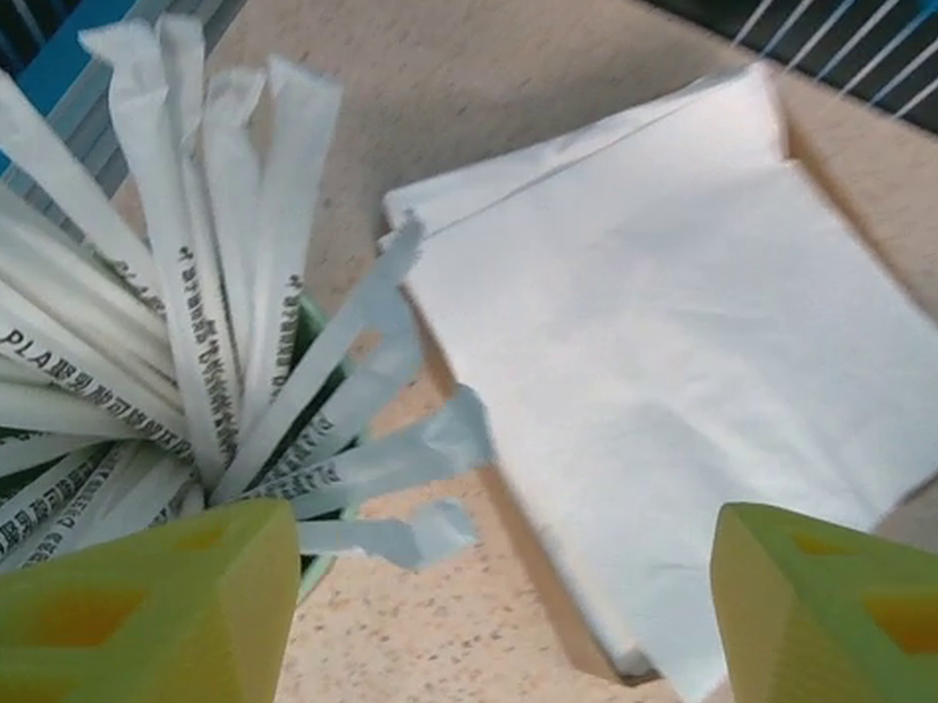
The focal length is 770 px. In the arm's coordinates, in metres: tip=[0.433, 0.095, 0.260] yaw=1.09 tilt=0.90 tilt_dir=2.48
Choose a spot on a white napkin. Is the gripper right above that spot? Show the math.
White napkin: pixel (680, 338)
Going straight down, the gripper lands at: (439, 554)
Offset right in the picture ≈ 0.125 m
Offset up in the picture ≈ 0.096 m
Picture right, in the arm's axes = (cos(yaw), sin(yaw)) = (cos(1.09), sin(1.09)) = (0.462, 0.887)
Picture up, in the arm's axes = (-sin(yaw), cos(yaw)) = (-0.887, 0.462)
Move = offset right · picture right + offset up · picture up = 0.125 · (0.462, 0.887) + 0.096 · (-0.887, 0.462) = (-0.027, 0.155) m
New position = tip + move = (0.433, 0.095) + (-0.027, 0.155) = (0.406, 0.250) m
Length of the move = √((-0.027)² + 0.155²) = 0.157 m
Lined up (within 0.02 m)? 0.157 ≥ 0.02, so no
